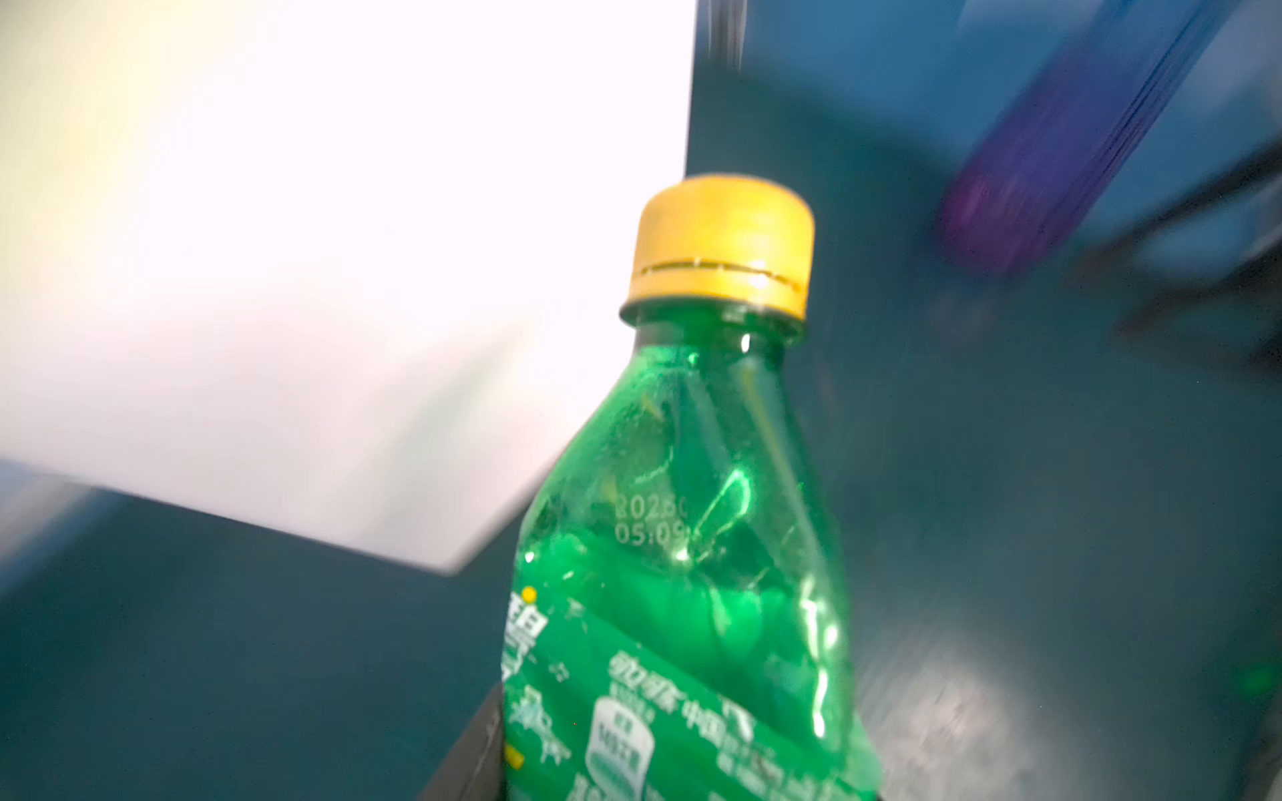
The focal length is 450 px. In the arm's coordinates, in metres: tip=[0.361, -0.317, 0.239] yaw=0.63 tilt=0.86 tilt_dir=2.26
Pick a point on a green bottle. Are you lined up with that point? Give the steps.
Green bottle: pixel (745, 715)
Spot straight below the gripper: (652, 651)
Error right in the image ≈ 0.019 m
Error up in the image ≈ 0.000 m
Image right, in the arm's axes = (cos(yaw), sin(yaw)) = (cos(0.63), sin(0.63)) = (0.808, 0.589)
Image up, in the arm's axes = (-sin(yaw), cos(yaw)) = (-0.589, 0.808)
Move = error right × image right + error up × image up = 0.019 × (0.808, 0.589) + 0.000 × (-0.589, 0.808) = (0.015, 0.011) m
Target = tip + move = (0.361, -0.317) + (0.015, 0.011) = (0.376, -0.306) m
Length of the move = √(0.015² + 0.011²) = 0.019 m
Lined up (within 0.02 m)? 0.019 < 0.02, so yes
